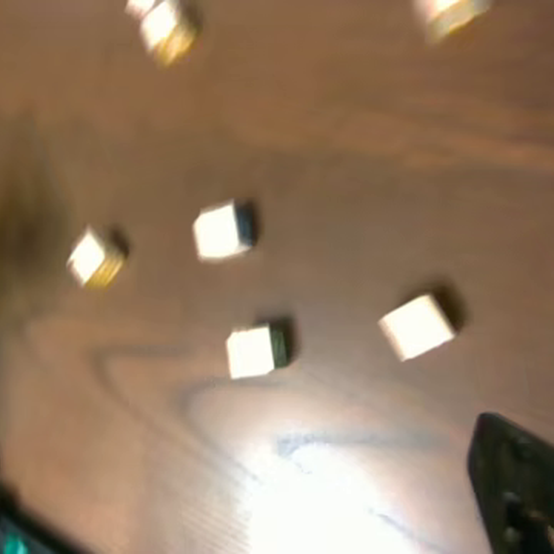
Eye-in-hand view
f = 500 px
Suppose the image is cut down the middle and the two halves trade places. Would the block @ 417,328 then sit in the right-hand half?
no

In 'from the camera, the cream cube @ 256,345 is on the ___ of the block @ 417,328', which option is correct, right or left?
left

